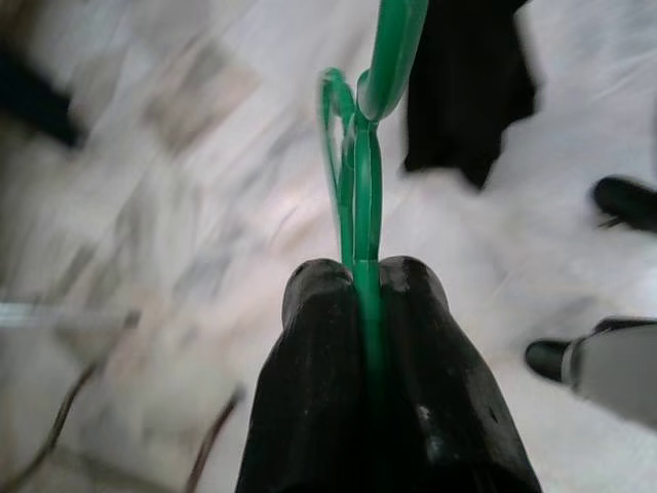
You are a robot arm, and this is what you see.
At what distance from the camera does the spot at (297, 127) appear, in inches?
37.5 in

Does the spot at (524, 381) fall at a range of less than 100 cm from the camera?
Yes

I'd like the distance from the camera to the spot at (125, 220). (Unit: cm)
112.9 cm

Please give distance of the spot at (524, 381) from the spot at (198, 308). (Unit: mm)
696 mm

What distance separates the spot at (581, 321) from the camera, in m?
0.671 m

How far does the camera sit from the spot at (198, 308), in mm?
974 mm

